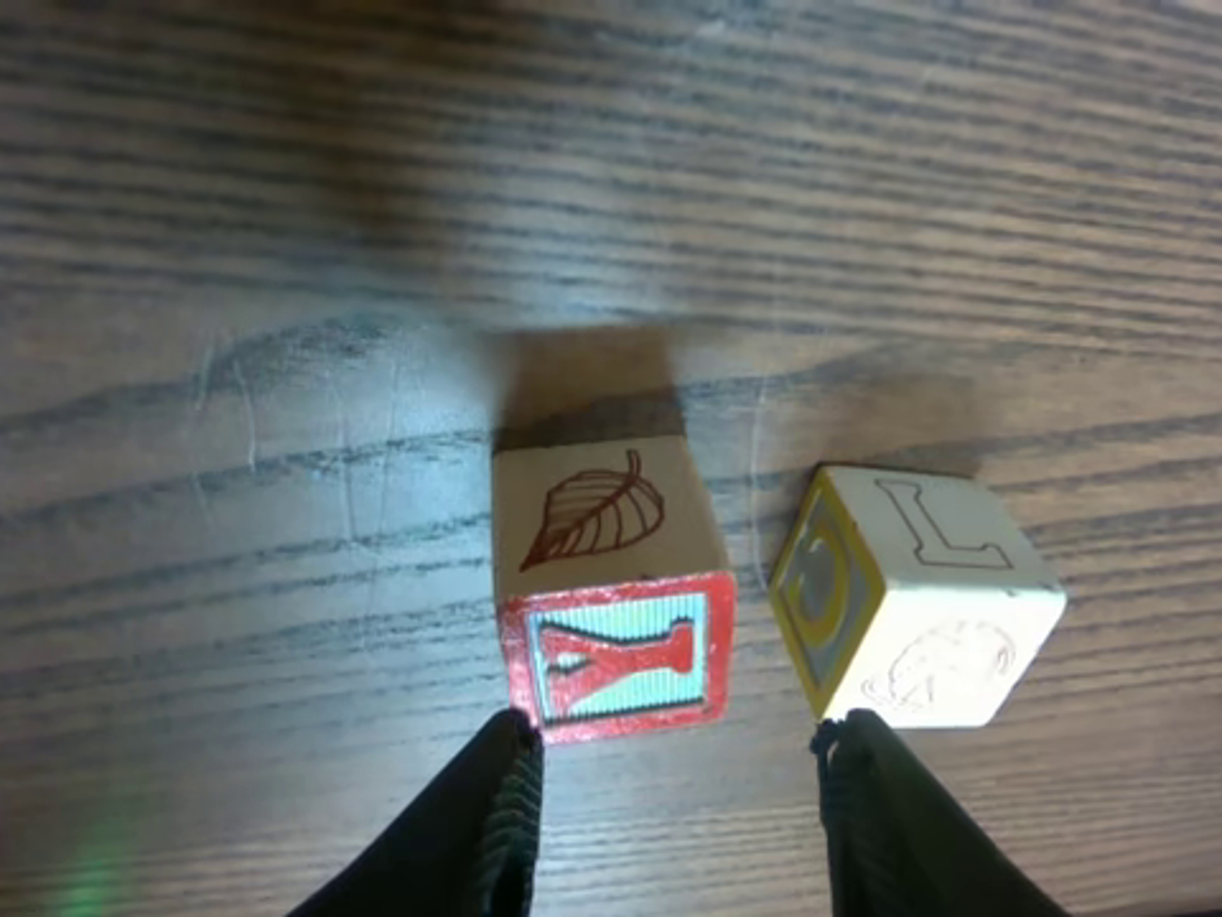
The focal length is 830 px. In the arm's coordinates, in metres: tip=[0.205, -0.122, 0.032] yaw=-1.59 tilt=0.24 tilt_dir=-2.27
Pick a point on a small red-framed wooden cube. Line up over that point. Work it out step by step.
Small red-framed wooden cube: at (617, 612)
Going straight down, the gripper lands at: (646, 655)
Gap right in the image ≈ -0.003 m
Gap up in the image ≈ 0.009 m
Image right, in the arm's axes = (cos(yaw), sin(yaw)) = (cos(-1.59), sin(-1.59)) = (-0.019, -1.000)
Image up, in the arm's axes = (-sin(yaw), cos(yaw)) = (1.000, -0.019)
Move = gap right · image right + gap up · image up = -0.003 · (-0.019, -1.000) + 0.009 · (1.000, -0.019) = (0.009, 0.003) m
Goal = tip + move = (0.205, -0.122) + (0.009, 0.003) = (0.214, -0.119) m
Distance to move = √(0.009² + 0.003²) = 0.009 m
Lined up before moving (within 0.02 m)? 0.009 < 0.02, so yes
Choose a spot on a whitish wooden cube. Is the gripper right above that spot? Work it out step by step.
Whitish wooden cube: at (927, 612)
Going straight down, the gripper lands at: (646, 655)
Gap right in the image ≈ 0.039 m
Gap up in the image ≈ 0.001 m
Image right, in the arm's axes = (cos(yaw), sin(yaw)) = (cos(-1.59), sin(-1.59)) = (-0.019, -1.000)
Image up, in the arm's axes = (-sin(yaw), cos(yaw)) = (1.000, -0.019)
Move = gap right · image right + gap up · image up = 0.039 · (-0.019, -1.000) + 0.001 · (1.000, -0.019) = (0.000, -0.039) m
Goal = tip + move = (0.205, -0.122) + (0.000, -0.039) = (0.205, -0.161) m
Distance to move = √(0.000² + (-0.039)²) = 0.039 m
Lined up (within 0.02 m)? 0.039 ≥ 0.02, so no
